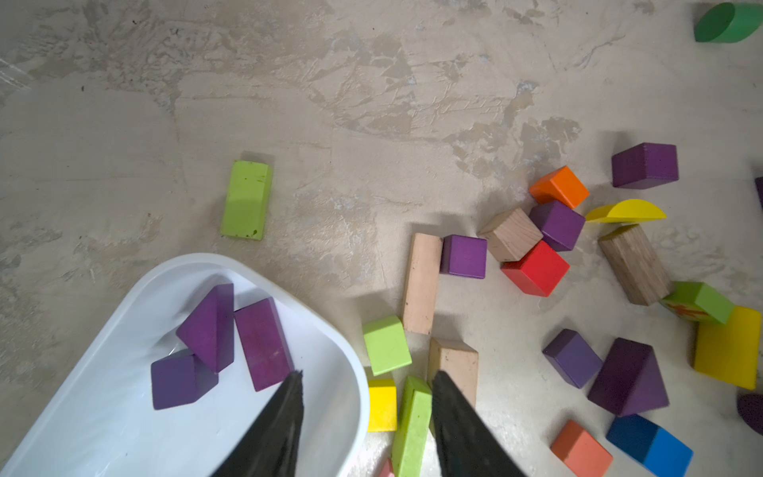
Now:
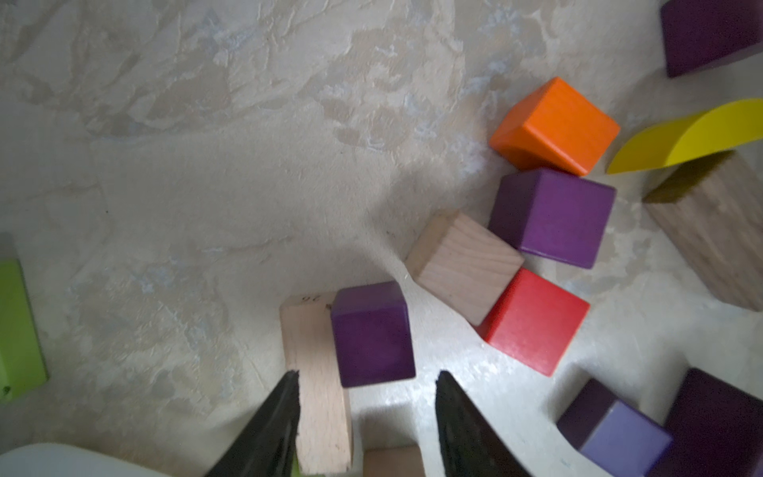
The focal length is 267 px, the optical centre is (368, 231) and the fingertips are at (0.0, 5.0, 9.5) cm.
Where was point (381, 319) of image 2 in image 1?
[474, 242]
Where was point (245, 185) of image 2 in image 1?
[405, 172]
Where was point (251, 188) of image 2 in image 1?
[408, 174]
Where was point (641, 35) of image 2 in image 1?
[602, 165]
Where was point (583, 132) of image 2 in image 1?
[574, 191]
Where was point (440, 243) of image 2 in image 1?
[508, 217]
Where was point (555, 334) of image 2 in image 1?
[551, 274]
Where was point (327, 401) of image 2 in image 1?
[426, 290]
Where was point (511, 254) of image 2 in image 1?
[538, 232]
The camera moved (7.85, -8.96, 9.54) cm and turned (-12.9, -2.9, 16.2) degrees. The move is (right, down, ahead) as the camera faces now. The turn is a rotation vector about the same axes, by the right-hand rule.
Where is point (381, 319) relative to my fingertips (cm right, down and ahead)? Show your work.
Match in image 1: (474, 242)
Lens distortion: small
Corrected for the turn = (474, 242) rotated by (12.9, 2.9, -16.2) degrees = (483, 148)
Shift in y = 148 - 319 = -171 px
Pixels from centre = 148 - 231 = -83 px
Depth = (focal length · move down - pixels from centre · move ahead) / shift = (267 · (-8.96) - (-83) · 9.54) / (-171) = (-2392.32 - (-791.82)) / (-171) = -1600.5 / (-171) = 9.4 cm
Right of the camera ≈ 0.4 cm
Down from the camera ≈ 2.9 cm
From the fingertips = (right, down, depth) - fingertips = (0.4, 2.9, 9.4) - (0.0, 5.0, 9.5) = (0.4, -2.1, -0.1) cm
Would the fingertips close on that exact spot? no
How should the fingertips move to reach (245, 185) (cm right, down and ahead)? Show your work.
Match in image 1: (405, 172)
Lens distortion: small
Corrected for the turn = (405, 172) rotated by (12.9, 2.9, -16.2) degrees = (394, 93)
Shift in x = 394 - 245 = 149 px
Pixels from centre = 394 - 368 = 26 px
Depth = (focal length · move right - pixels from centre · move ahead) / shift = (267 · 7.85 - 26 · 9.54) / 149 = (2095.95 - 248.04) / 149 = 1847.91 / 149 = 12.4 cm
Right of the camera = (x - centre x) · depth / focal length = (245 - 368) · 12.4 / 267 = -5.7 cm
Down from the camera = (y - centre y) · depth / focal length = (185 - 231) · 12.4 / 267 = -2.1 cm
From the fingertips = (right, down, depth) - fingertips = (-5.7, -2.1, 12.4) - (0.0, 5.0, 9.5) = (-5.7, -7.1, 2.9) cm
Would the fingertips close on that exact spot? no
